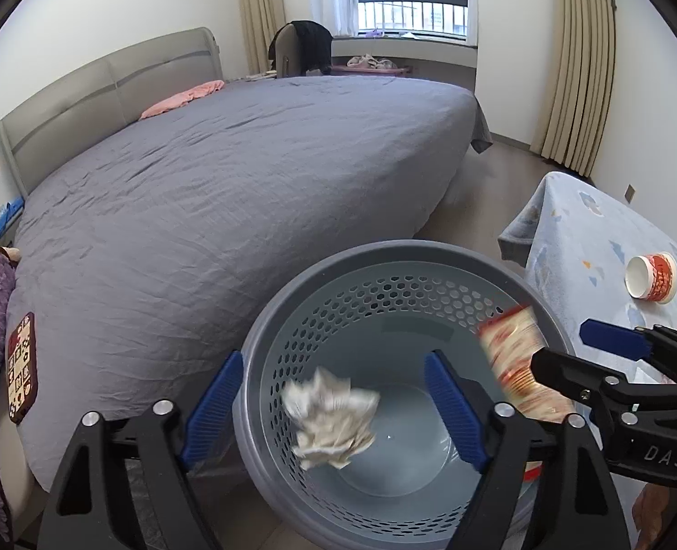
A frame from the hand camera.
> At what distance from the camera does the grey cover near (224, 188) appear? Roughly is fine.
The camera is 34 centimeters from the grey cover near (224, 188).
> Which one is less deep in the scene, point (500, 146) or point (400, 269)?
Point (400, 269) is in front.
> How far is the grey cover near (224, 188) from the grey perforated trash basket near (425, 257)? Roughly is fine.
Looks like 26 centimeters.
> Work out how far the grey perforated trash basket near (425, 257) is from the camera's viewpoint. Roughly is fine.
Estimated at 26 centimeters.
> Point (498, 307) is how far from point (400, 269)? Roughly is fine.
Estimated: 11 centimeters.
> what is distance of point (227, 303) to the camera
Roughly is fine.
Point (227, 303) sits about 24 centimeters away.
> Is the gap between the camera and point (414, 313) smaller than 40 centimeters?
Yes
